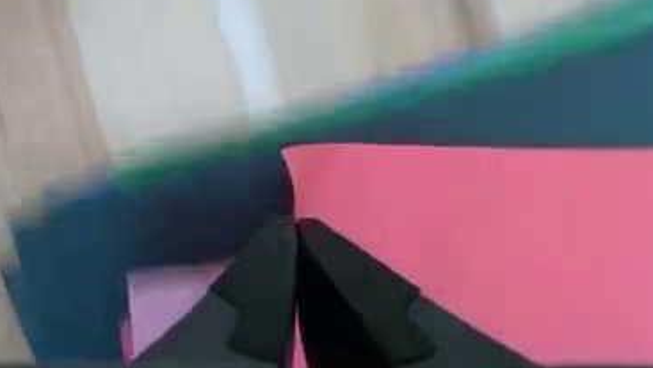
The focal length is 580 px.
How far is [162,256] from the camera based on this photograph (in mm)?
143

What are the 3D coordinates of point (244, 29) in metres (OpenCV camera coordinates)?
(-0.023, -0.043, 0.158)

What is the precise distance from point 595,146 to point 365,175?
84 millimetres

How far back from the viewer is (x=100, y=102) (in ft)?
0.46

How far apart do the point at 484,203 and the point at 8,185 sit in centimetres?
13.2

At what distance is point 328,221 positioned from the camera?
0.16 metres

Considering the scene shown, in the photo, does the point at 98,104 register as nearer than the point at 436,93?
Yes

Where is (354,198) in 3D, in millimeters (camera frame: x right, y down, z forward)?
(7, 4, 163)

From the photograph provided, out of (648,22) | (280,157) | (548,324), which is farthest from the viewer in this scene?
(648,22)

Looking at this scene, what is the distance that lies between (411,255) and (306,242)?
8.1 cm

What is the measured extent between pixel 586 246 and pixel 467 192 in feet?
0.14

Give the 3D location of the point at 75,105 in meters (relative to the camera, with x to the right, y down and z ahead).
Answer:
(-0.064, -0.020, 0.138)

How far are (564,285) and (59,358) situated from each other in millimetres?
145

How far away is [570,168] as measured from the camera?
7.54 inches

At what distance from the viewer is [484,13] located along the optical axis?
191mm

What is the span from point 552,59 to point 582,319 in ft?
0.27

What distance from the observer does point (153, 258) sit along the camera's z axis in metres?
0.14

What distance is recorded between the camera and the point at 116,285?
0.452ft

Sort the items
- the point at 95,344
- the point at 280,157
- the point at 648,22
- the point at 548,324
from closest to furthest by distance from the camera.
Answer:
1. the point at 95,344
2. the point at 280,157
3. the point at 548,324
4. the point at 648,22

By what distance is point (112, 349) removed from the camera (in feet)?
0.45

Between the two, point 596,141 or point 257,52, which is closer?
point 257,52

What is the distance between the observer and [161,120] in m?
0.15

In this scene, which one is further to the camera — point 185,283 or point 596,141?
point 596,141
